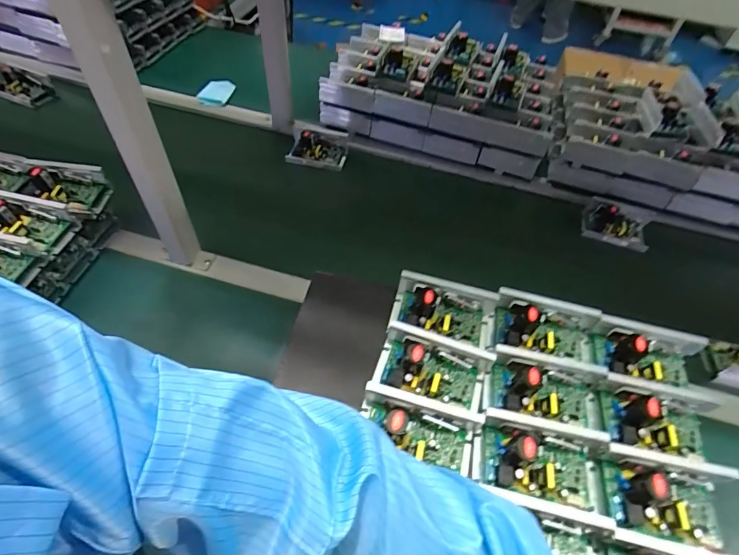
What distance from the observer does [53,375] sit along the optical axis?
0.166m

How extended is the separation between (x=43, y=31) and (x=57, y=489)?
1.389 meters

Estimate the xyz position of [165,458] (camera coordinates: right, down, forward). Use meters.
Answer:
(-0.091, 0.081, 0.183)

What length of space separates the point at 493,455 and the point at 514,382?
0.289ft

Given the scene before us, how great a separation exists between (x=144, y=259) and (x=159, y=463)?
2.236 ft

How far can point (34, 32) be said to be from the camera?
3.612 feet

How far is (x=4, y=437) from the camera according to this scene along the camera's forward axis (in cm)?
14.2

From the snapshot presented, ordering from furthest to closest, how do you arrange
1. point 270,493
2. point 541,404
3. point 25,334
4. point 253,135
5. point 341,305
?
point 253,135 → point 341,305 → point 541,404 → point 270,493 → point 25,334

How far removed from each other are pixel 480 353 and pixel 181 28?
4.681ft

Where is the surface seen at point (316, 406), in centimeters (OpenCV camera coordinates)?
(-3.8, 9.1, 29.1)

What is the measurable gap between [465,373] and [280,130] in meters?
0.811

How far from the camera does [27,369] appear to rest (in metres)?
0.160

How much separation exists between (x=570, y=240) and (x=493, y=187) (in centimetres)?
21.1

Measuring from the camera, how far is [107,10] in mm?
465

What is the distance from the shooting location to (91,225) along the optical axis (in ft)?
2.430

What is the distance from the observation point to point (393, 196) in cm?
102.1

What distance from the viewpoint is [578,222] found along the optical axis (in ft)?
2.925

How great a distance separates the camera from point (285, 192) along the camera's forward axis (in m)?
1.065

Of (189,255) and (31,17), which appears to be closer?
(189,255)

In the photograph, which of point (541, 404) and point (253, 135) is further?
point (253, 135)

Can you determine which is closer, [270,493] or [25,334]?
[25,334]

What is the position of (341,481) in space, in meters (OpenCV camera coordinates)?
(-0.017, 0.125, 0.252)

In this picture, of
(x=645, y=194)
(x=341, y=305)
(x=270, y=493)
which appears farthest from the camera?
(x=645, y=194)
